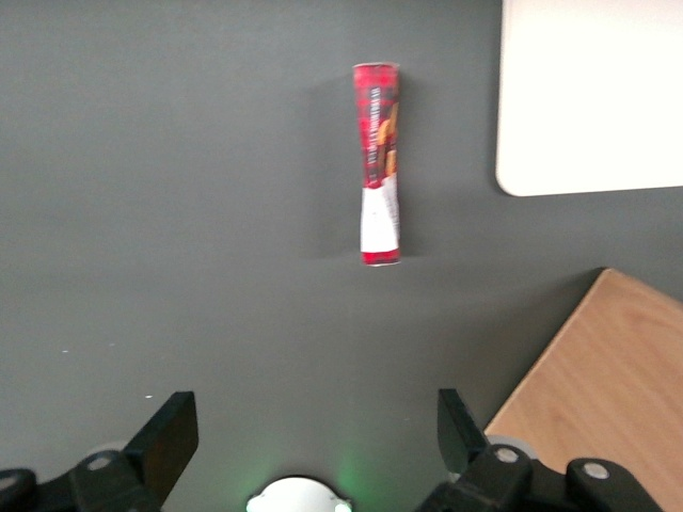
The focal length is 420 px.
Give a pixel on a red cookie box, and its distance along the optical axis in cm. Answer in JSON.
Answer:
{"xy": [380, 162], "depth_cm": 43.9}

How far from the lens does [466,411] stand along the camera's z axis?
130 millimetres

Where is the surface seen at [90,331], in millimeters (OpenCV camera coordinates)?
(-399, 109, 645)

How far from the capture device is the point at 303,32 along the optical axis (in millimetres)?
479

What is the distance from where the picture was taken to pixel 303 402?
67.2 centimetres

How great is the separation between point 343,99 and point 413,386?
1.425 feet

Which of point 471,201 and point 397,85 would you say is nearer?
point 397,85

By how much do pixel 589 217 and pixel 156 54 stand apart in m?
0.582

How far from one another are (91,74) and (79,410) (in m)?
0.544

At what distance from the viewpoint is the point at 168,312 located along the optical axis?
0.624 metres

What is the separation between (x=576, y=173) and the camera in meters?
0.515

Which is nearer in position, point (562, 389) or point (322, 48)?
point (322, 48)

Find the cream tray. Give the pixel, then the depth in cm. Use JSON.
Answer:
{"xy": [598, 96], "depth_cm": 48.3}

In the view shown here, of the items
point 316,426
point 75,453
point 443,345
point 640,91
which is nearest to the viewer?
point 640,91

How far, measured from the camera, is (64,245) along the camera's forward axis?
23.39 inches

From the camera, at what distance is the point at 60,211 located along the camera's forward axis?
0.575m

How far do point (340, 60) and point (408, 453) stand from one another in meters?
0.614

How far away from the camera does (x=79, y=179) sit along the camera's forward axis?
55.7 cm

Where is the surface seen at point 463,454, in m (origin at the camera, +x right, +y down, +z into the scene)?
(0.033, 0.054, 0.115)
